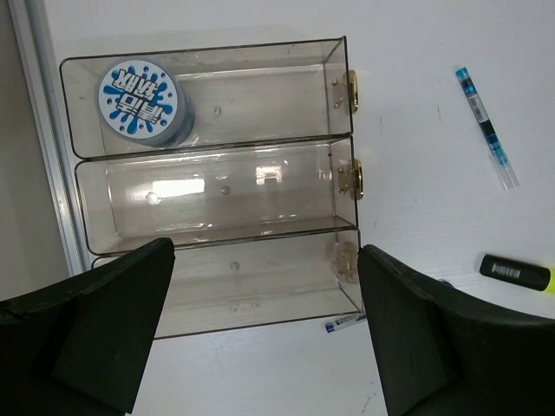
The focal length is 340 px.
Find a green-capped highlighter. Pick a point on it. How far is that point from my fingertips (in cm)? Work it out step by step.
Where the fingertips would meet: at (263, 249), depth ≈ 14.9 cm
Green-capped highlighter: at (521, 273), depth ≈ 37.2 cm
Ahead = object depth − fingertip depth = 37.2 − 14.9 = 22.3 cm
Right of the fingertips ≈ 27.5 cm
Down from the fingertips ≈ 5.2 cm
Total distance = √(ahead² + right² + down²) = √(22.3² + 27.5² + 5.2²) = 35.8 cm
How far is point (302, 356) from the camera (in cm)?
37.2
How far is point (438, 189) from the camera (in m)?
0.364
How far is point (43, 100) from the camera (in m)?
0.327
